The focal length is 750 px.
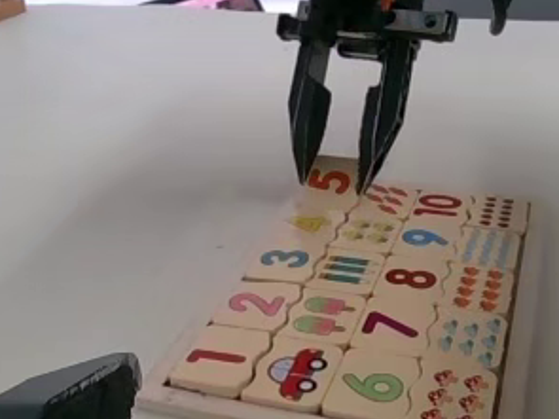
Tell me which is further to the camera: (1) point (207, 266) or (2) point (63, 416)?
(1) point (207, 266)

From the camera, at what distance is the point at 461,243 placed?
1.115 ft

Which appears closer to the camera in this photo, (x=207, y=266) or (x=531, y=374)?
(x=531, y=374)

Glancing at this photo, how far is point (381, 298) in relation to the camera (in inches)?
11.92

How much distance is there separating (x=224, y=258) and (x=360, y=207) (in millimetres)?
77

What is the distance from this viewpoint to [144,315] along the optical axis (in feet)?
1.005

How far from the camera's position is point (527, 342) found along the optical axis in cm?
27.6

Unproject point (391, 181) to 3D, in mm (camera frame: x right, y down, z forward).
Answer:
(62, -15, 414)

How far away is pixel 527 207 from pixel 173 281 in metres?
0.180

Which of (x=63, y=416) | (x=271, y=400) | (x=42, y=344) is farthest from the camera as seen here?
(x=42, y=344)

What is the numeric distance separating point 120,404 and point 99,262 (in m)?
0.264

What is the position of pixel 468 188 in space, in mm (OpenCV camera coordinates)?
(102, -11, 402)

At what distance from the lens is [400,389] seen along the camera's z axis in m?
0.250

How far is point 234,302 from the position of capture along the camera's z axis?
1.004 feet

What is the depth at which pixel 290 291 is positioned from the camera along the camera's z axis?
0.310 metres

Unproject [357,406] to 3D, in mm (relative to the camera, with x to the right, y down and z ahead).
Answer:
(26, 66, 244)

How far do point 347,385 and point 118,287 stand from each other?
12.2cm

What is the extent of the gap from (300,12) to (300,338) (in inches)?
6.91

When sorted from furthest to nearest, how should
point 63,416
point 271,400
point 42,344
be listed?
point 42,344, point 271,400, point 63,416

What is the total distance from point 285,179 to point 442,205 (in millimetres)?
91

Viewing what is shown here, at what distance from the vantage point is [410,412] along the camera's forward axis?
0.240m

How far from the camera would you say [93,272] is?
0.341 meters
